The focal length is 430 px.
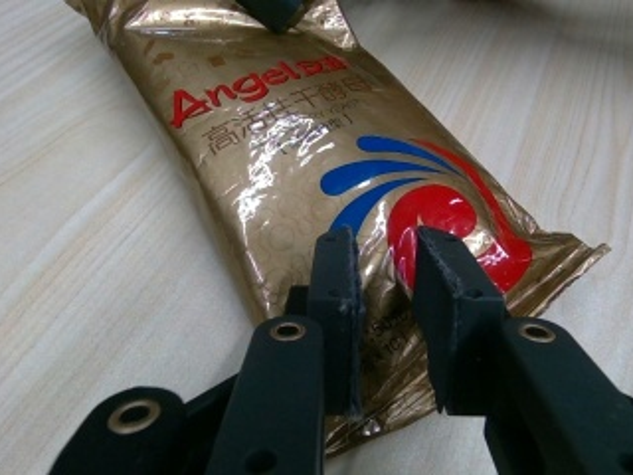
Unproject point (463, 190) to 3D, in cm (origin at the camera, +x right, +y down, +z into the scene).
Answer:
(3.8, -1.2, 10.9)

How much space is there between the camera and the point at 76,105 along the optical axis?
0.17 m

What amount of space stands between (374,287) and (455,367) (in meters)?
0.03

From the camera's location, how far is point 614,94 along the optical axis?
0.19m

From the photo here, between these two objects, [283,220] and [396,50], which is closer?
[283,220]

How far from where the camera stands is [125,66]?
154mm

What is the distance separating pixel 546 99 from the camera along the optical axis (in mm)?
182

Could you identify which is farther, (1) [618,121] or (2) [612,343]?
(1) [618,121]

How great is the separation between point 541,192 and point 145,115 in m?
0.15

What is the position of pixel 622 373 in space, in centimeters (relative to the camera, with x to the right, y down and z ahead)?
(9.0, 4.0, 11.9)

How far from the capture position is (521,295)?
0.314ft

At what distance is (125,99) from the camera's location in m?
0.17

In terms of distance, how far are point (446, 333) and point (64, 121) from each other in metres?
0.16

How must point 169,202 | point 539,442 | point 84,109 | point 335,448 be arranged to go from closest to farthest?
point 539,442
point 335,448
point 169,202
point 84,109

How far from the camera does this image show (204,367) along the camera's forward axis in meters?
0.12

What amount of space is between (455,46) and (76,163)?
0.17 meters

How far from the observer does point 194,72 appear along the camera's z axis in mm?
133

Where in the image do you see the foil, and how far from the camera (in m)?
(305,127), 0.117 m
